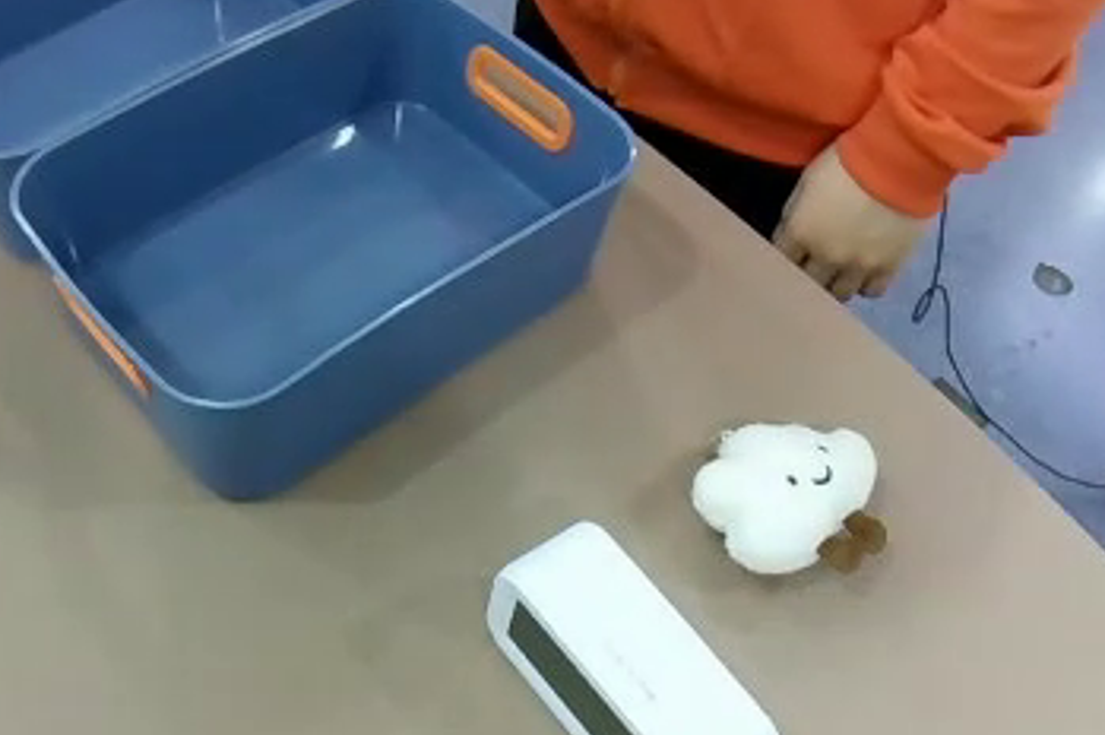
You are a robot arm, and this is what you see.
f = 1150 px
- How wide does the hand have to open to take the plush toy located at (783, 492) (meters)? Tell me briefly.
- 0.087 metres or so.
- What's the distance to the plush toy located at (783, 492) from the camera position (meters)? Tell me briefly.
- 0.527 metres, roughly.
